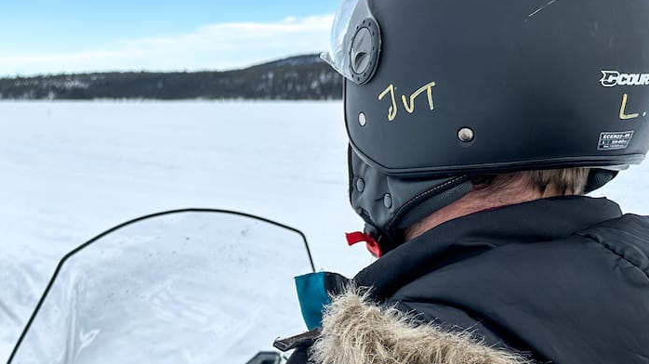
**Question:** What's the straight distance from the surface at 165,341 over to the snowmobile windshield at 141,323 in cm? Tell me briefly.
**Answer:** Around 4 cm, point to point.

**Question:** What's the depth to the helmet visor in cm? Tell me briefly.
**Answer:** About 83 cm from the camera.

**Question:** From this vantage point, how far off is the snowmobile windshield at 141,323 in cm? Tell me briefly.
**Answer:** Close to 116 cm.

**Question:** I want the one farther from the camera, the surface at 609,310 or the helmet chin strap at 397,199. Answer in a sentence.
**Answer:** It's the helmet chin strap at 397,199.

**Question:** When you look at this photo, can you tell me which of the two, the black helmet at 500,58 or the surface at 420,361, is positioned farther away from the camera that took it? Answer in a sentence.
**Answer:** The more distant is the black helmet at 500,58.

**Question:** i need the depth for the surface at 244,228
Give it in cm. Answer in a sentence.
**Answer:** The camera is 119 cm from the surface at 244,228.

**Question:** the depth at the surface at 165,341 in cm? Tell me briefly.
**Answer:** About 118 cm from the camera.

